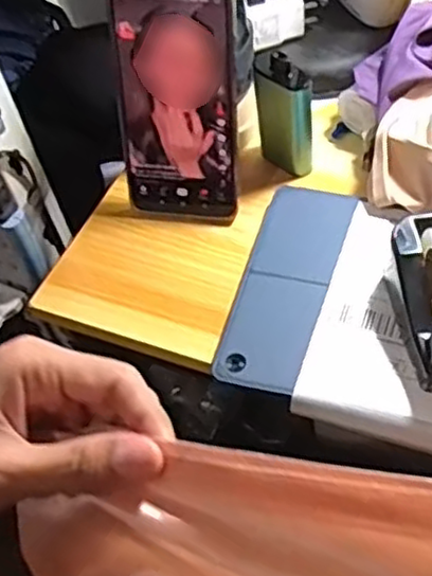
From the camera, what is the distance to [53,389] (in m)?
0.279

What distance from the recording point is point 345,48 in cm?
57.1

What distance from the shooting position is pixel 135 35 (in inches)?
17.78

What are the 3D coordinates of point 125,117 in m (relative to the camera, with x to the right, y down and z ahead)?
(-0.058, -0.114, 0.486)

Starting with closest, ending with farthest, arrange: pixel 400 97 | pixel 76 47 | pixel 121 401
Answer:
pixel 121 401 → pixel 400 97 → pixel 76 47

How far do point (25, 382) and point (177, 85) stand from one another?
25.6 cm

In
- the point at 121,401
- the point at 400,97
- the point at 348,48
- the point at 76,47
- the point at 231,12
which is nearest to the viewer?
the point at 121,401

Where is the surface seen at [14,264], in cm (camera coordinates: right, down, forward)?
(-14.3, -1.8, 55.0)

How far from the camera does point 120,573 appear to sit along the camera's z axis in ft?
0.979

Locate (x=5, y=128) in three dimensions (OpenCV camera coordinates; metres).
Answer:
(-0.132, -0.103, 0.483)

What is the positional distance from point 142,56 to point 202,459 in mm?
291

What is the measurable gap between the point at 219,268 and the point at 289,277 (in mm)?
57

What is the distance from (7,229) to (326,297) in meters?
0.218

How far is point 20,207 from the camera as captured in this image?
51.1 centimetres

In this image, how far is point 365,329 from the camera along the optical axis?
0.436m

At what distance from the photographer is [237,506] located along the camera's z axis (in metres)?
0.245

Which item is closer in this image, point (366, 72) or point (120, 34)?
point (120, 34)

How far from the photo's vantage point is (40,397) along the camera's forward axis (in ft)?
0.914

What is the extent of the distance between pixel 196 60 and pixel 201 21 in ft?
0.085

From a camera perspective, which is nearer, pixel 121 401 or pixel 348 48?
pixel 121 401

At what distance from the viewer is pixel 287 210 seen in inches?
19.69

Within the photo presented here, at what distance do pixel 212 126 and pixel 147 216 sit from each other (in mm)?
87
